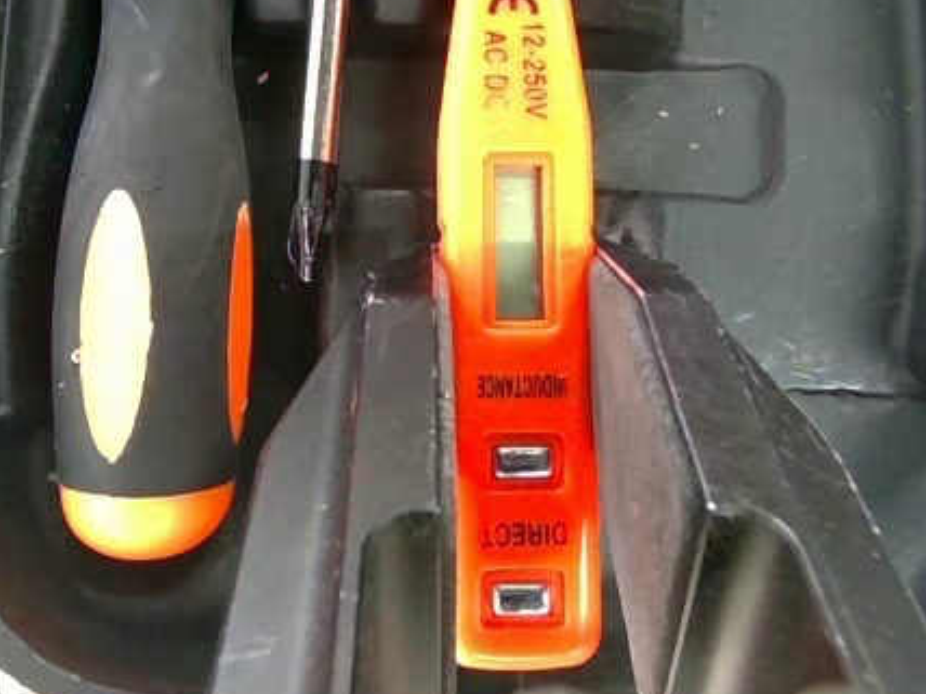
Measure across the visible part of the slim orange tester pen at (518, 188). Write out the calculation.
Real size ≈ 1.7 cm
Edges: (438, 190), (594, 187)
Apparent size = √((594 − 438)² + (190 − 187)²) = 156 px
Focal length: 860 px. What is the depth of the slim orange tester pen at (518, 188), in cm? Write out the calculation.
Depth = focal length × real size / apparent size = 860 × 1.7 / 156 = 9.4 cm
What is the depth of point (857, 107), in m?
0.122
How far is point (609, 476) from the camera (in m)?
0.083
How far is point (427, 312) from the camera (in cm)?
8.1
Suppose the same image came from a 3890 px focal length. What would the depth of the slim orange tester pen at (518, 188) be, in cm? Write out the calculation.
Depth = focal length × real size / apparent size = 3890 × 1.7 / 156 = 42.4 cm
